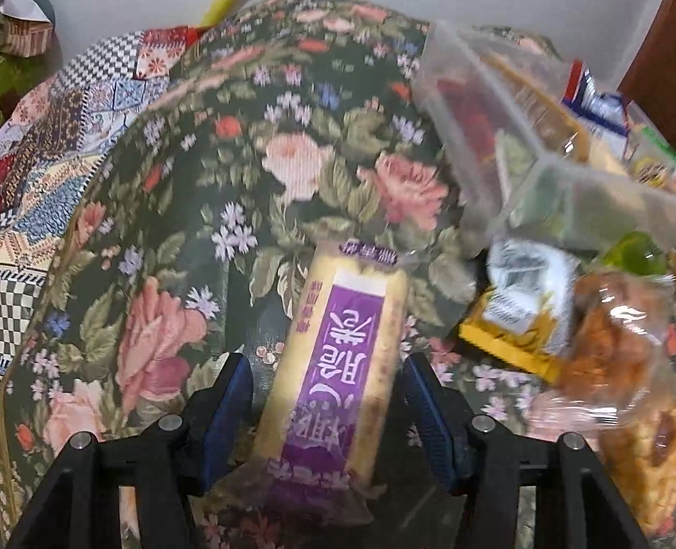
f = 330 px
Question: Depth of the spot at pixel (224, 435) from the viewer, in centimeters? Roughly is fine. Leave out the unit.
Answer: 8

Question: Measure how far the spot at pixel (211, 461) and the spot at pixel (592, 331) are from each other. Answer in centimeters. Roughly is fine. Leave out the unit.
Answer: 16

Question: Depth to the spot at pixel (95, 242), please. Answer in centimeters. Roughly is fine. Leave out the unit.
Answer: 18

